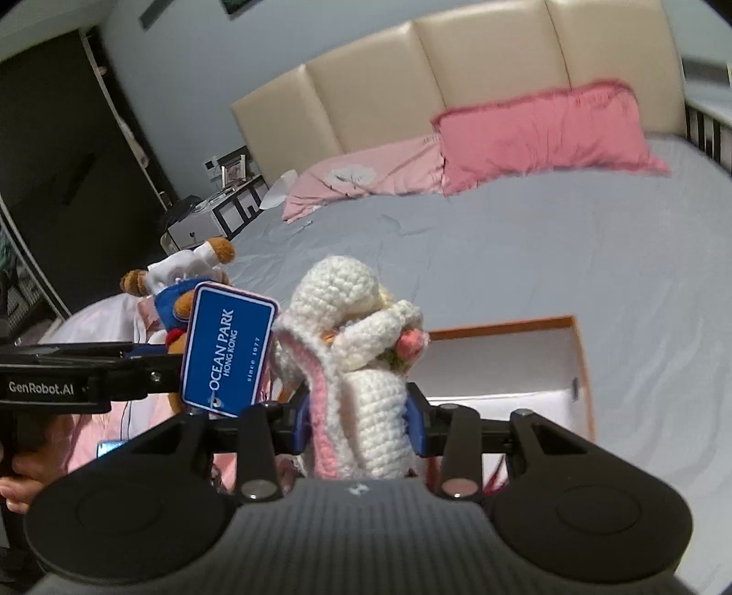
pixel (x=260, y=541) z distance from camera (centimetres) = 4.1
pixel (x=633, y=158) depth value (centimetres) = 62.7
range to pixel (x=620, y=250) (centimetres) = 45.9
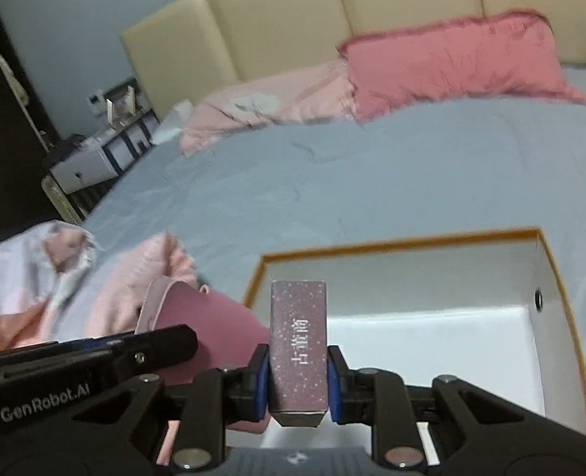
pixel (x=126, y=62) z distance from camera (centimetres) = 146.0
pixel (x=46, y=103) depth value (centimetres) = 170.2
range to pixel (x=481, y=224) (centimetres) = 49.2
